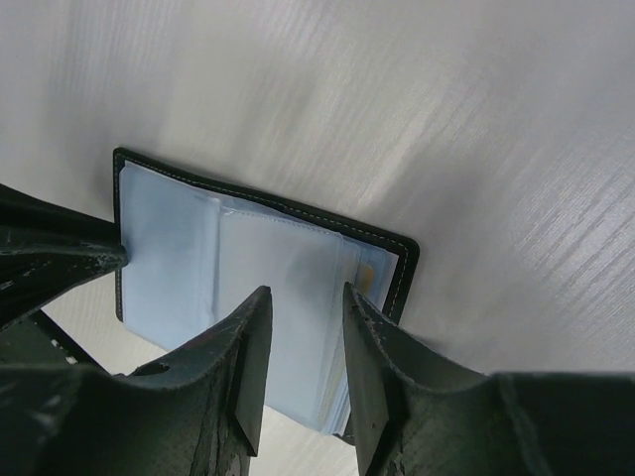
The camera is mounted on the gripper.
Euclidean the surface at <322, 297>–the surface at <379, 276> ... 2.6 cm
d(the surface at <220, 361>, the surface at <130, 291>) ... 15.6 cm
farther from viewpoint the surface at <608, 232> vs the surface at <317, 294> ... The surface at <317, 294>
